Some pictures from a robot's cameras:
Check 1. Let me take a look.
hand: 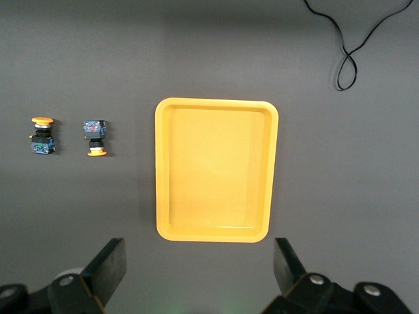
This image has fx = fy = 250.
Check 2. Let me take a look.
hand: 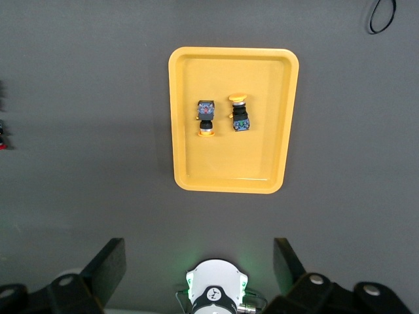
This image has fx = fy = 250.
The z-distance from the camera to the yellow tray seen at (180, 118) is 58.1 cm.
